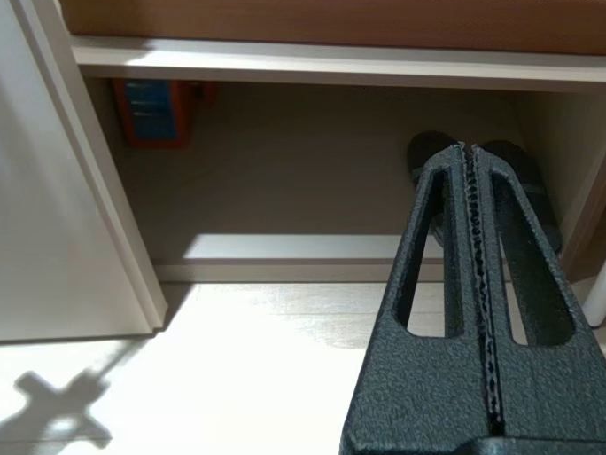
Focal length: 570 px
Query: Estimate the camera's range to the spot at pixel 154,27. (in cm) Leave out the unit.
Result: 71.7
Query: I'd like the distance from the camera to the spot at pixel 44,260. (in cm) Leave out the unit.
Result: 81.3
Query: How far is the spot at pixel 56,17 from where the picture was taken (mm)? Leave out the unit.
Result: 604
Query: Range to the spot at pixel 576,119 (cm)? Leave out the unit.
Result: 83.1
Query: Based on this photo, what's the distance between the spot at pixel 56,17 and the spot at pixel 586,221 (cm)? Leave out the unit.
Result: 74.9
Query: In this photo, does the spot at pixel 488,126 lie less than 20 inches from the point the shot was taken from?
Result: No.
